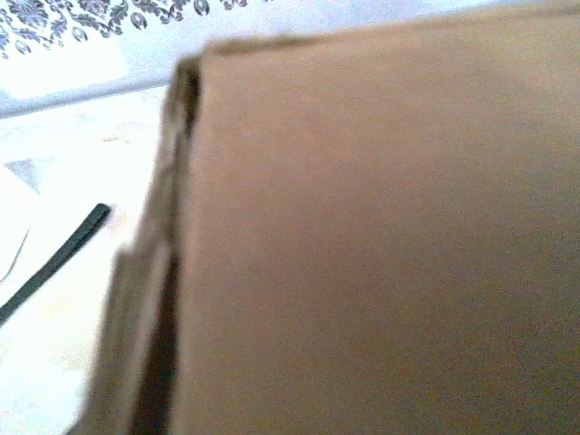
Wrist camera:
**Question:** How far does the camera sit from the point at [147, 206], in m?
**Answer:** Roughly 0.243 m

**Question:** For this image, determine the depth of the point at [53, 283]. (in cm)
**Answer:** Roughly 22.4 cm

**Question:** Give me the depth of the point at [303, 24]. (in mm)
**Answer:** Roughly 322 mm

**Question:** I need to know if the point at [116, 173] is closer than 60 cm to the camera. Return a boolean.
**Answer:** True

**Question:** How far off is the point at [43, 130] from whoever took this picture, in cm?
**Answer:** Roughly 32.5 cm

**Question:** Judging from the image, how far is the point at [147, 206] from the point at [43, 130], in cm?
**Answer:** Roughly 16.9 cm

